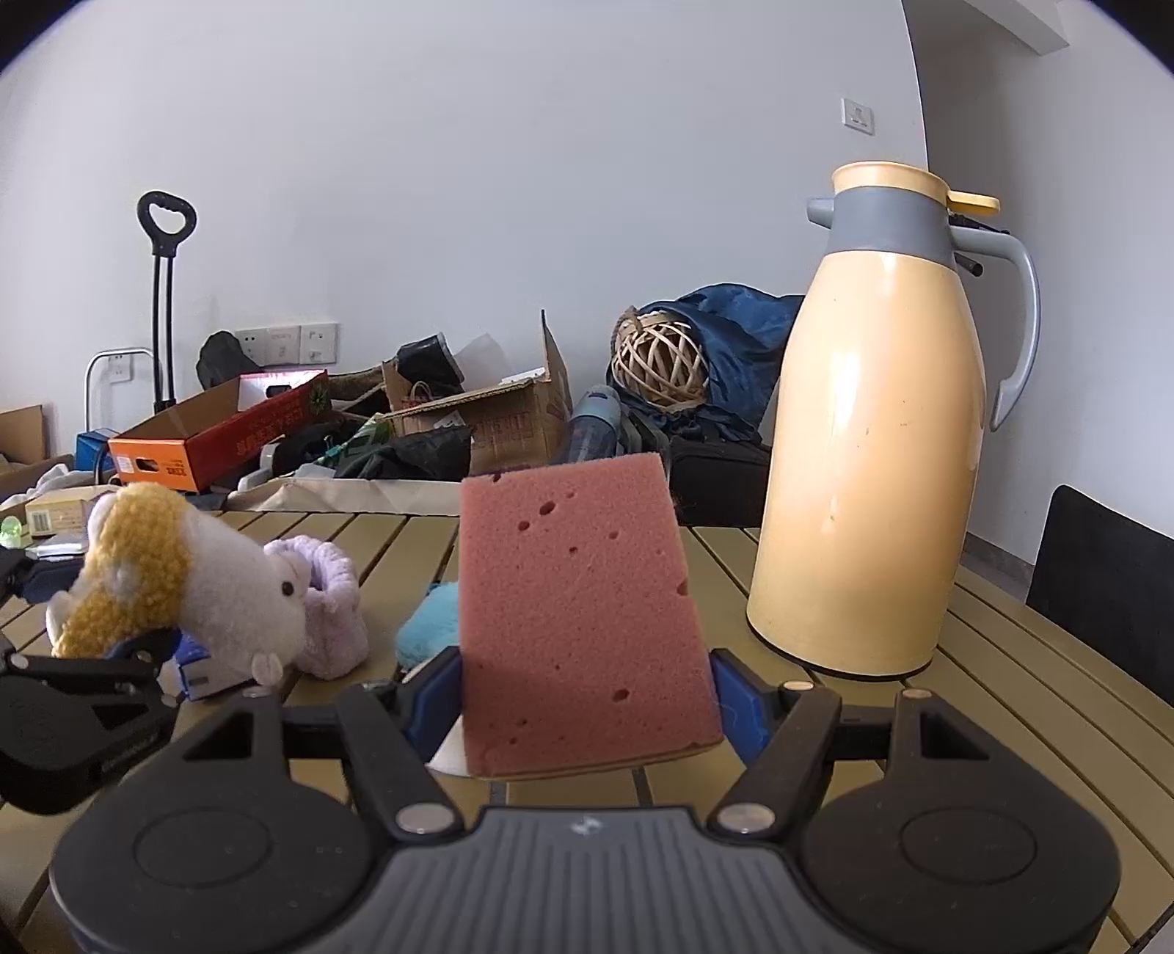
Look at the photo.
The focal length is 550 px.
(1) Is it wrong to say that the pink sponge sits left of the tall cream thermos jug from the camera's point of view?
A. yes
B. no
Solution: B
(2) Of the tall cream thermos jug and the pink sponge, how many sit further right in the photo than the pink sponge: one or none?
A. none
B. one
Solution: B
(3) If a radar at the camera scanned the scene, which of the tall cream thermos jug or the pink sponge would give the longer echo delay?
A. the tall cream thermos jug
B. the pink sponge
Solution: A
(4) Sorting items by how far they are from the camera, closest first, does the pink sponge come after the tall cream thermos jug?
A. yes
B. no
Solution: B
